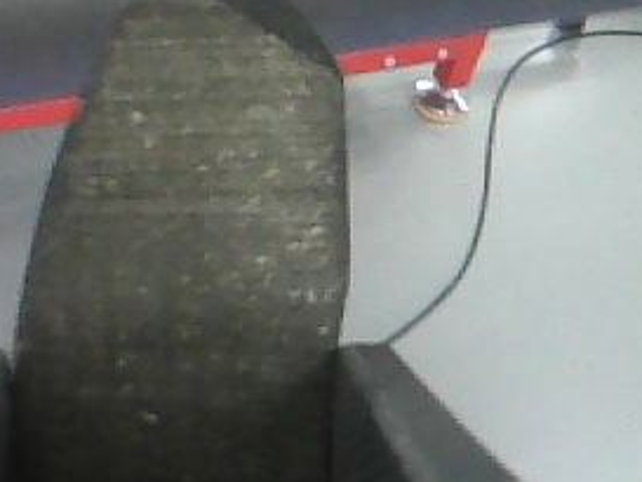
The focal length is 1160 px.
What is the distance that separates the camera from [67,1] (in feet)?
1.767

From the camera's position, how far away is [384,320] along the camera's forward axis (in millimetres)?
1440

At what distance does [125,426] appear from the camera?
115mm

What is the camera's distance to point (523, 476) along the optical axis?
4.368ft

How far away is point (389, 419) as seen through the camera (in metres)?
0.102

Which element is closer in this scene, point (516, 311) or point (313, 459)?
point (313, 459)

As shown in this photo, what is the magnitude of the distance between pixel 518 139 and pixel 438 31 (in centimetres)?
107.9

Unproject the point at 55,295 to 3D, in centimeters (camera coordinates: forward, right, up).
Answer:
(11.6, -2.7, -0.6)

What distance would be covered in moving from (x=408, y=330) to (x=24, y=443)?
132.9 centimetres

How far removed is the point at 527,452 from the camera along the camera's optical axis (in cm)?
135.8

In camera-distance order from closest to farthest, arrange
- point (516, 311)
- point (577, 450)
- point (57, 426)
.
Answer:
point (57, 426) → point (577, 450) → point (516, 311)

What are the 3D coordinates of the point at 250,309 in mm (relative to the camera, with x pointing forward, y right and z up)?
(119, -7, -7)

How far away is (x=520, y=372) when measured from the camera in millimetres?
1427

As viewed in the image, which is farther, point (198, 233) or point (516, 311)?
point (516, 311)

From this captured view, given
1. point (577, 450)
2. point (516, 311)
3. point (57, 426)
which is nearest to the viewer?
point (57, 426)

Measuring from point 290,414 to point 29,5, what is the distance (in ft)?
1.487

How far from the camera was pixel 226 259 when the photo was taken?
0.393ft

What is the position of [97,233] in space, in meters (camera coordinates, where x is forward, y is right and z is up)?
(0.119, -0.023, 0.001)

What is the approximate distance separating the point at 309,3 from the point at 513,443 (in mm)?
876

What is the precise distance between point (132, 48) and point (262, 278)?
31 mm

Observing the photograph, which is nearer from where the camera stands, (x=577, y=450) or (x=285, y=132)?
(x=285, y=132)

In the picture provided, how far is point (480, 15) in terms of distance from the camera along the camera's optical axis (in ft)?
2.109

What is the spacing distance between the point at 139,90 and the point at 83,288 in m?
0.024
